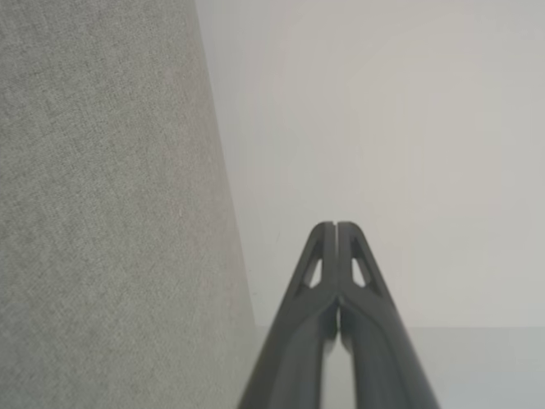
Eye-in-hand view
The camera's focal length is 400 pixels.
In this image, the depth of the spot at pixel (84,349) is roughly 23.6cm.
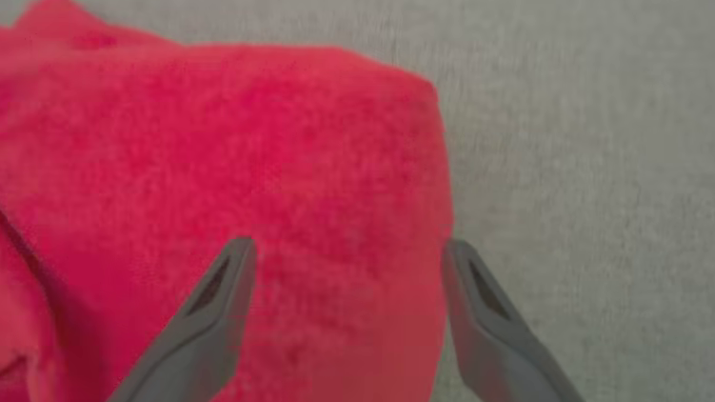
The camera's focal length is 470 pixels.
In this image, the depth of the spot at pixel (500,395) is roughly 7.7cm.
